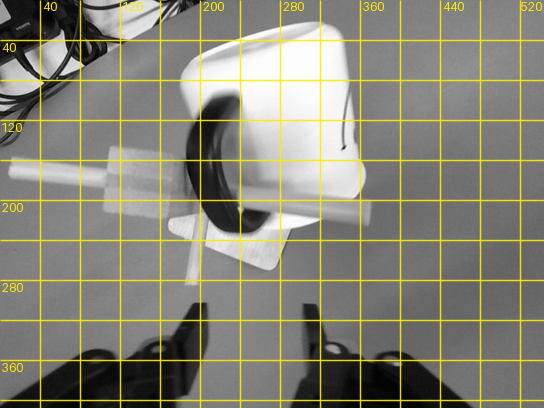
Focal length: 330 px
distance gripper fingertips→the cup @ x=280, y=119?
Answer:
10.4 centimetres
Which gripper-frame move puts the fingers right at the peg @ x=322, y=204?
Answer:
right 2.9 centimetres, up 6.6 centimetres, back 2.7 centimetres
